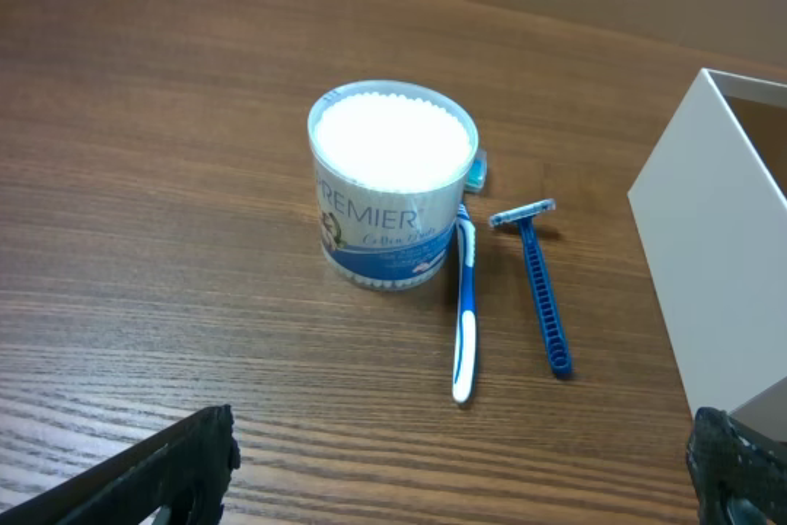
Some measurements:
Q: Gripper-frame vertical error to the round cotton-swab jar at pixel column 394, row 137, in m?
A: up by 0.028 m
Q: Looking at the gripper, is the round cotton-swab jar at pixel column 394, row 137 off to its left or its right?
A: left
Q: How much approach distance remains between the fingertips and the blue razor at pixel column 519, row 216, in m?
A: approximately 0.209 m
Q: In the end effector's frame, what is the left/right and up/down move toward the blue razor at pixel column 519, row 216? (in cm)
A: right by 3.4 cm, then down by 3.2 cm
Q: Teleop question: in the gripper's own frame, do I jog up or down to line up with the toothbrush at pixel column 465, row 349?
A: down
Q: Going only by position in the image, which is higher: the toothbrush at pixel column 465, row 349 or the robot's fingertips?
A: the toothbrush at pixel column 465, row 349
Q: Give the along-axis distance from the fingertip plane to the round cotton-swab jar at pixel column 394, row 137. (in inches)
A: approximately 6.0 in
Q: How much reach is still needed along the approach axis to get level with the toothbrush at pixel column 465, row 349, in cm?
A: approximately 12.0 cm
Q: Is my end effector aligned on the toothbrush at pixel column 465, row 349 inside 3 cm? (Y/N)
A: N
